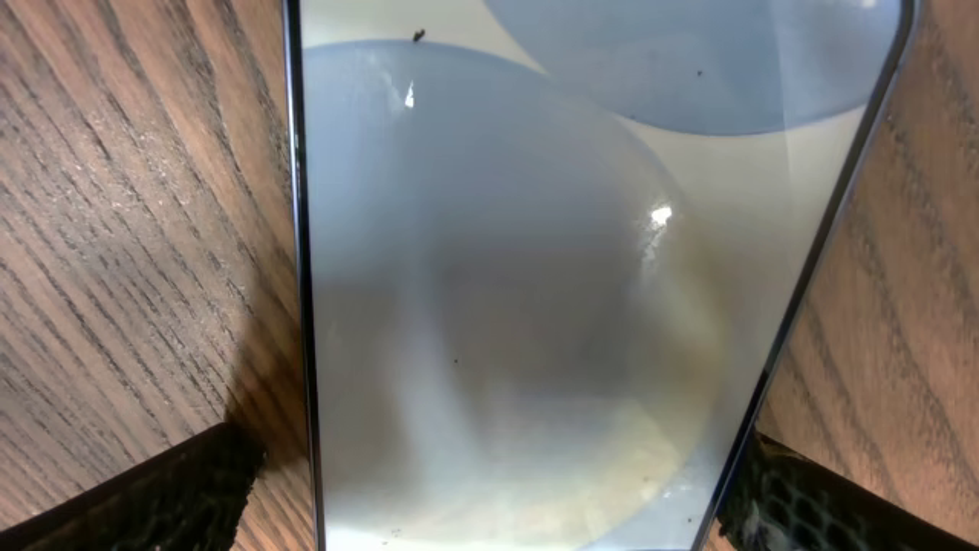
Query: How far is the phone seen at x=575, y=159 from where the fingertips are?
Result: I'd put it at 5.7 cm.
